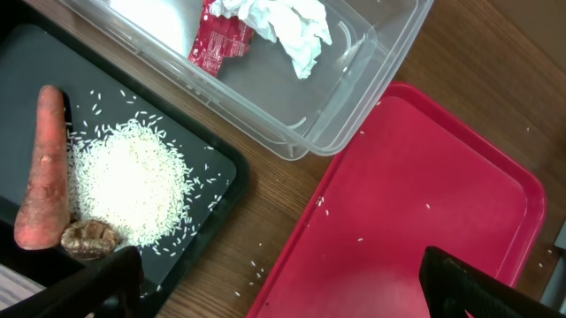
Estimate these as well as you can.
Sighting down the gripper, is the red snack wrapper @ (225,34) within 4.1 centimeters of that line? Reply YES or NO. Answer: NO
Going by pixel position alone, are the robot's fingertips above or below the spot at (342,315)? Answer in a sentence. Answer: In the image, the robot's fingertips are above the spot at (342,315).
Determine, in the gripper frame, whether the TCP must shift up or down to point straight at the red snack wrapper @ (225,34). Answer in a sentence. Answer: In the end effector's frame, pointing straight at the red snack wrapper @ (225,34) requires the gripper to move up.
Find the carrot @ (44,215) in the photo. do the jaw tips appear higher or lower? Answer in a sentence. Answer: In the photo, the jaw tips appear lower than the carrot @ (44,215).
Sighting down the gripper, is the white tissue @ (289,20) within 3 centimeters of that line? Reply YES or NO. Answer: NO
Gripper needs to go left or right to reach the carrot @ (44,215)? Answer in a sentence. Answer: The side of the gripper that the carrot @ (44,215) is on is the left.
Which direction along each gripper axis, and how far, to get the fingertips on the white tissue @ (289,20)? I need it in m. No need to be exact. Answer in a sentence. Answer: In the gripper frame, the offset from the fingertips to the white tissue @ (289,20) is 0.01 meters to the right, 0.07 meters up and 0.25 meters forward.
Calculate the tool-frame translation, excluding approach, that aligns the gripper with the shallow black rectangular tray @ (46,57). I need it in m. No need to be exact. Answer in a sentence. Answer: The in-plane displacement from the gripper axis to the shallow black rectangular tray @ (46,57) amounts to 0.23 meters to the left and 0.04 meters up.
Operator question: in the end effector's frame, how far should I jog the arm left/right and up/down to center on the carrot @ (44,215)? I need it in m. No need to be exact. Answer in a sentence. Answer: To line the gripper up with the carrot @ (44,215) in its own frame, it should move 0.20 meters to the left and 0.08 meters down.
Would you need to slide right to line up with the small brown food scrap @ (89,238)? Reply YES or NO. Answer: NO
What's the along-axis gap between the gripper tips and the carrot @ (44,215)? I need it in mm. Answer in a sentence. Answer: The forward distance from the fingertips along the gripper's axis to the carrot @ (44,215) is 124 millimeters.
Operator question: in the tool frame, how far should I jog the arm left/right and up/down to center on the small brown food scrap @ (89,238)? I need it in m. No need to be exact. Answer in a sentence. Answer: The alignment correction needed for the small brown food scrap @ (89,238) in the end effector's frame is 0.17 meters to the left and 0.10 meters down.
